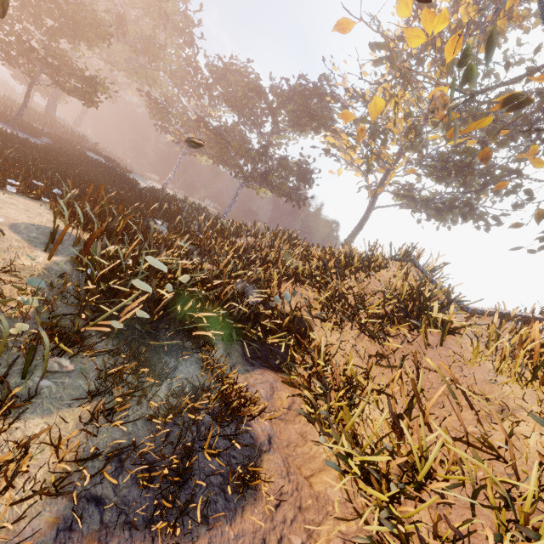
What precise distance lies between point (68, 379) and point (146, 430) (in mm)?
1372

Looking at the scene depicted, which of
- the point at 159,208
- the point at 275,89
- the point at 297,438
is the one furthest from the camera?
the point at 275,89

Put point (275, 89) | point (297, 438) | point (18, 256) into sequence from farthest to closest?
point (275, 89) → point (297, 438) → point (18, 256)

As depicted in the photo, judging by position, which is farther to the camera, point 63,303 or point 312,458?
point 312,458

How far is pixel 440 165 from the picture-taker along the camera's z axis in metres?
22.2

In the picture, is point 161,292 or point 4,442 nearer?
point 4,442

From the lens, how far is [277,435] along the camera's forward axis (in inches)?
225

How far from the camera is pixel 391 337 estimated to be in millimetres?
7914

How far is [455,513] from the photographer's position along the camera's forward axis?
12.3 feet

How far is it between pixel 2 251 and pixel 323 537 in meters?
7.14

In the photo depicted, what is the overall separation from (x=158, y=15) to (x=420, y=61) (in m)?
26.6

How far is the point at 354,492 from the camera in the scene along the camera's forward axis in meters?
4.41

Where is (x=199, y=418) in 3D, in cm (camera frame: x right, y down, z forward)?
(-112, 225, 418)

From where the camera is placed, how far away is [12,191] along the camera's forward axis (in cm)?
684

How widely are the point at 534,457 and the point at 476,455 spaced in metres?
0.90

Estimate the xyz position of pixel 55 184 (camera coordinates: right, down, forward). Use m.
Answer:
(-7.29, -2.97, 9.17)

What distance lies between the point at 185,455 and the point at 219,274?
506cm

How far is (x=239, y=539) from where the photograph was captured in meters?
3.69

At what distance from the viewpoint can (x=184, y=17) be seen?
1127 inches

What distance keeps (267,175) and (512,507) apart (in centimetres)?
2941

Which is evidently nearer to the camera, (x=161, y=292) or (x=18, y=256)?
(x=18, y=256)

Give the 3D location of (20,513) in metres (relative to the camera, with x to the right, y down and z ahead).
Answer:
(-2.37, 2.29, 2.57)

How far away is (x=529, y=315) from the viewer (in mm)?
9180
